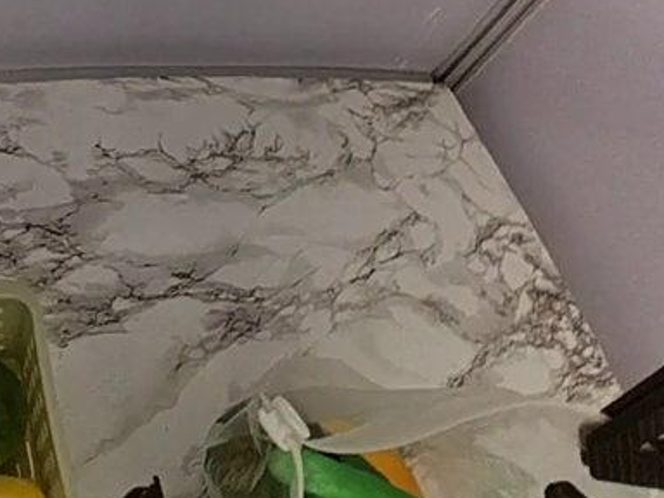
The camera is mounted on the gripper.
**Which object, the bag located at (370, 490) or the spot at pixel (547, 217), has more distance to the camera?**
The spot at pixel (547, 217)

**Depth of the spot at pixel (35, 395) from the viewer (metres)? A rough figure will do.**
0.26 metres

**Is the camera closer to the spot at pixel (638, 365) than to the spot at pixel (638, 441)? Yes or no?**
No

